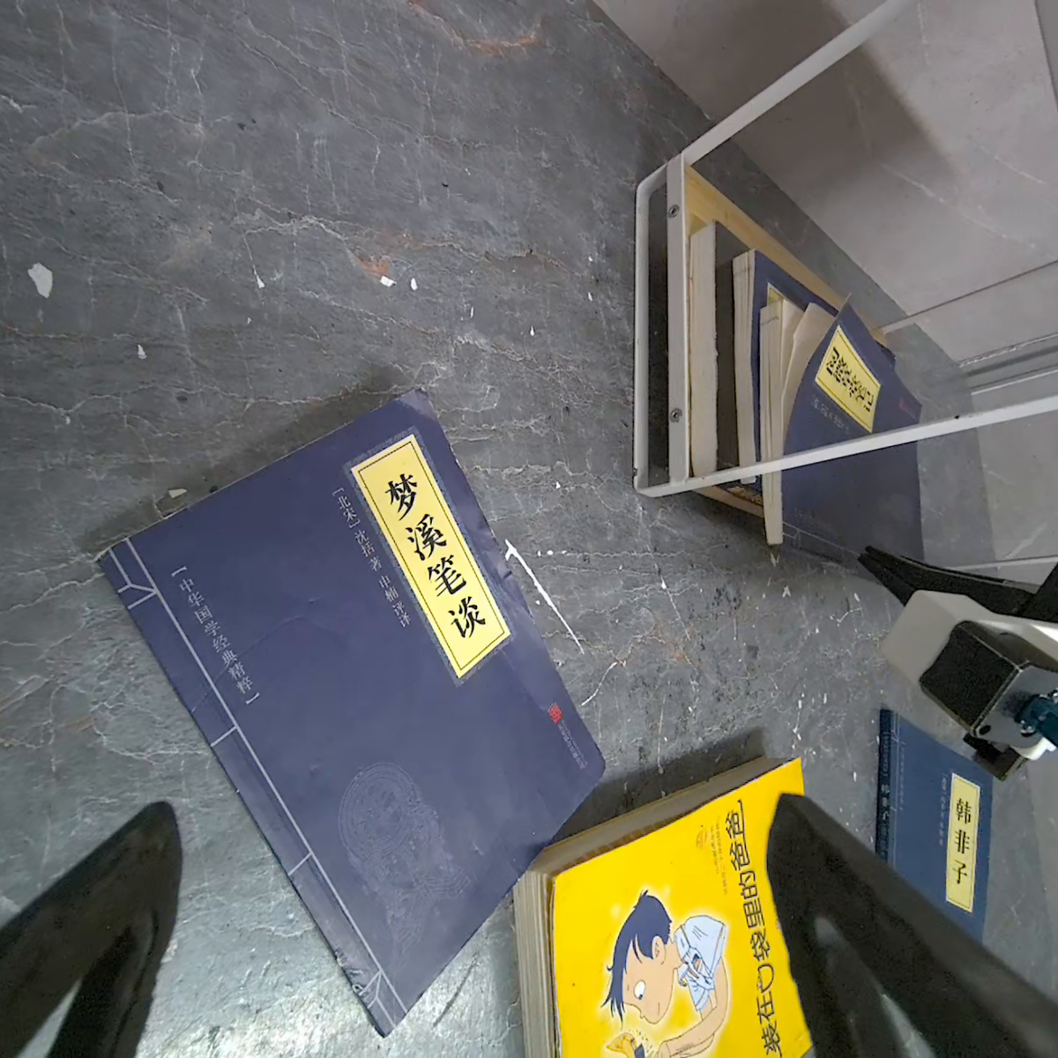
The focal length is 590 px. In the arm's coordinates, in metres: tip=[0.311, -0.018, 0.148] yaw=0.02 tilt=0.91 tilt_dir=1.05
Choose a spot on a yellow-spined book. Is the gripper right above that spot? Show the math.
Yellow-spined book: pixel (646, 920)
Where the gripper would land: (253, 761)
Offset right in the picture ≈ 0.185 m
Offset up in the picture ≈ -0.078 m
Picture right, in the arm's axes = (cos(yaw), sin(yaw)) = (cos(0.02), sin(0.02)) = (1.000, 0.020)
Picture up, in the arm's axes = (-sin(yaw), cos(yaw)) = (-0.020, 1.000)
Move = offset right * picture right + offset up * picture up = 0.185 * (1.000, 0.020) + (-0.078) * (-0.020, 1.000) = (0.187, -0.074) m
Target = tip + move = (0.311, -0.018) + (0.187, -0.074) = (0.498, -0.092) m
Distance to move = sqrt(0.187^2 + (-0.074)^2) = 0.201 m
Lined up (within 0.02 m)? 0.201 >= 0.02, so no
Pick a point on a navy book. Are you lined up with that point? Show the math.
Navy book: pixel (323, 597)
Where the gripper would land: (253, 761)
Offset right in the picture ≈ 0.019 m
Offset up in the picture ≈ 0.053 m
Picture right, in the arm's axes = (cos(yaw), sin(yaw)) = (cos(0.02), sin(0.02)) = (1.000, 0.020)
Picture up, in the arm's axes = (-sin(yaw), cos(yaw)) = (-0.020, 1.000)
Move = offset right * picture right + offset up * picture up = 0.019 * (1.000, 0.020) + 0.053 * (-0.020, 1.000) = (0.018, 0.053) m
Target = tip + move = (0.311, -0.018) + (0.018, 0.053) = (0.329, 0.035) m
Distance to move = sqrt(0.018^2 + 0.053^2) = 0.056 m
Lined up (within 0.02 m)? 0.056 >= 0.02, so no
